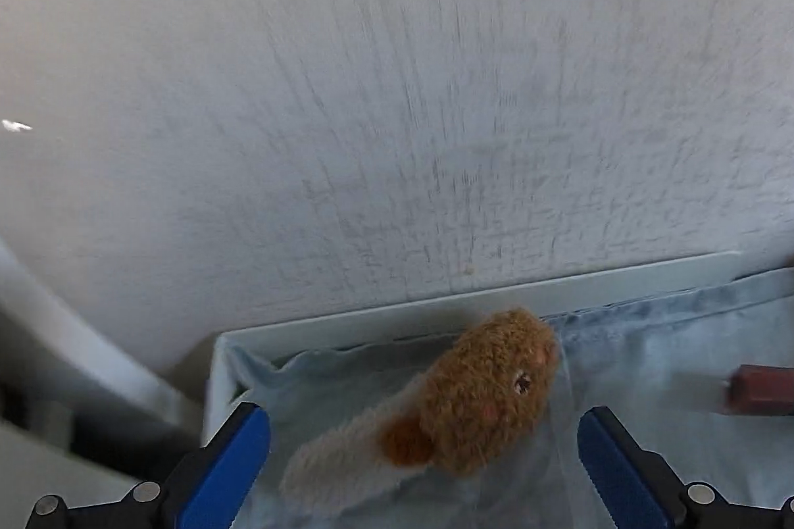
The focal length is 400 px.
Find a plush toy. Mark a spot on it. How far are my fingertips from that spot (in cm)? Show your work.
Where the fingertips would meet: at (419, 425), depth ≈ 13.1 cm
Plush toy: at (477, 396), depth ≈ 17.2 cm
Forward = object depth - fingertip depth = 17.2 - 13.1 = 4.1 cm
Right of the fingertips ≈ 2.5 cm
Down from the fingertips ≈ -0.2 cm
Total distance = √(forward² + right² + down²) = √(4.1² + 2.5² + (-0.2)²) = 4.8 cm
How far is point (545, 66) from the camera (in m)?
0.121
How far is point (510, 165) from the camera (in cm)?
15.9
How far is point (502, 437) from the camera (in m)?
0.174
